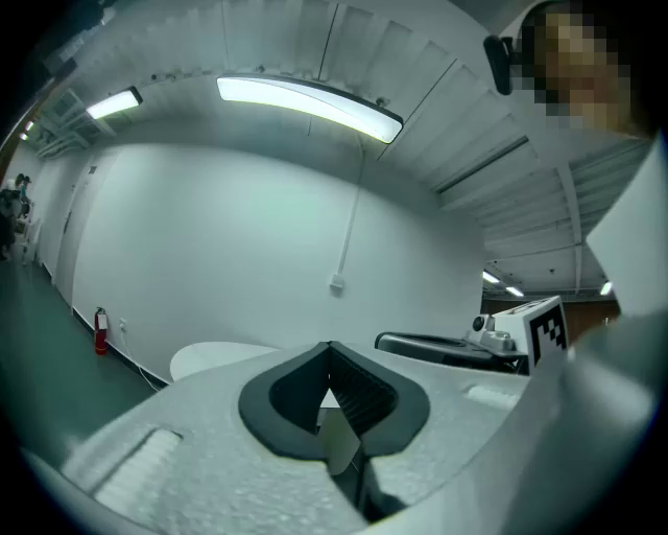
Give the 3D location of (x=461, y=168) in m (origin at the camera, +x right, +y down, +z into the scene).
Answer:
(1.301, -0.980, 1.179)

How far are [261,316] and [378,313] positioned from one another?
3.028ft

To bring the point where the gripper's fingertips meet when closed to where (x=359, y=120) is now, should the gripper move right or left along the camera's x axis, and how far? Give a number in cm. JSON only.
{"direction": "right", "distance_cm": 15.0}

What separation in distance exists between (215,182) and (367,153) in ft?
4.756

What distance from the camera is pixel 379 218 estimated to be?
1363mm

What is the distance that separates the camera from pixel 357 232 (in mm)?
1293

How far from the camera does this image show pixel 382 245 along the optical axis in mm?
1342

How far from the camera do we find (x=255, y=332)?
101.5 centimetres

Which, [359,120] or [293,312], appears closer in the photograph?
[359,120]

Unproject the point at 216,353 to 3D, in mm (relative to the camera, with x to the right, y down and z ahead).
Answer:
(-649, 492, 688)

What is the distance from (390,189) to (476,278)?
5.470ft

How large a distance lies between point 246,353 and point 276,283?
506mm

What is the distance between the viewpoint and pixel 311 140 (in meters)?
1.288

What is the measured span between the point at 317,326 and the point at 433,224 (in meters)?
1.589

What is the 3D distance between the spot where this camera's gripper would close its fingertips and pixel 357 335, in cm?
122.4

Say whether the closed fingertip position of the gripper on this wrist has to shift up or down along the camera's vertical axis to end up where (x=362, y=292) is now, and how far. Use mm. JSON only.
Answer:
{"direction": "down", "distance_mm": 163}

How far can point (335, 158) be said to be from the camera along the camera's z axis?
132.5cm

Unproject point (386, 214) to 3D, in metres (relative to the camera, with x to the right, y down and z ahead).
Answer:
(0.499, -0.474, 1.391)

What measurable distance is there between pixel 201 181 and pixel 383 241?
65.97 inches

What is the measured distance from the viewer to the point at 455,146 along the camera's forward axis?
38.98 inches

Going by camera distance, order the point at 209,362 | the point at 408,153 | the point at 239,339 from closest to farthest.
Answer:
1. the point at 209,362
2. the point at 239,339
3. the point at 408,153

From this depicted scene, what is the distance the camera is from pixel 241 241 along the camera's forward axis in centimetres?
106.1

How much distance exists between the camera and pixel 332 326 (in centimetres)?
116.0

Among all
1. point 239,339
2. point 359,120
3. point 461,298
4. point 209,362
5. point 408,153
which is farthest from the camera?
point 461,298

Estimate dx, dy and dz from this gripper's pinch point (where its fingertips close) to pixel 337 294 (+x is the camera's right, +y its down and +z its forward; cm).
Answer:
(2.5, 16.9, 108.8)

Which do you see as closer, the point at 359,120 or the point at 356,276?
the point at 359,120

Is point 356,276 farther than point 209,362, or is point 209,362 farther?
point 356,276
